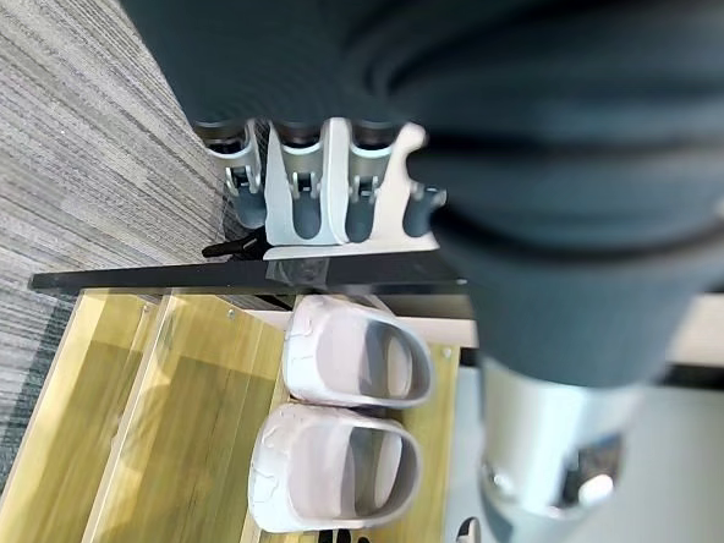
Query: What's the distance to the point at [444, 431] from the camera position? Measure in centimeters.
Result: It's 41 cm away.
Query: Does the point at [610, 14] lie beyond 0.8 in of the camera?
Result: Yes
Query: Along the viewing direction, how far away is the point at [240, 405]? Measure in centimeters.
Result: Roughly 44 cm.
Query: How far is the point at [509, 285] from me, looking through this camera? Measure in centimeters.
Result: The depth is 6 cm.
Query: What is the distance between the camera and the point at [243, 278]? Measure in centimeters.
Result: 30 cm.
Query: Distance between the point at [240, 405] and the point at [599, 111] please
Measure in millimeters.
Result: Somewhere around 471 mm.
